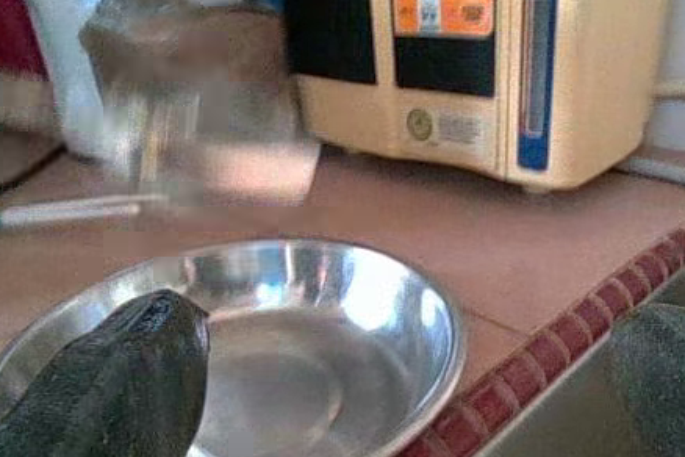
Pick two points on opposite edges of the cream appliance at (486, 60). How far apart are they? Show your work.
True size: about 23.4 cm
Edge pixels: (291, 60), (659, 60)
Size in the image = 659 - 291 = 368 px
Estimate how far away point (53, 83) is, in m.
0.505
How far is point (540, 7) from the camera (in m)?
0.301
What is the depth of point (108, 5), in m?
0.383
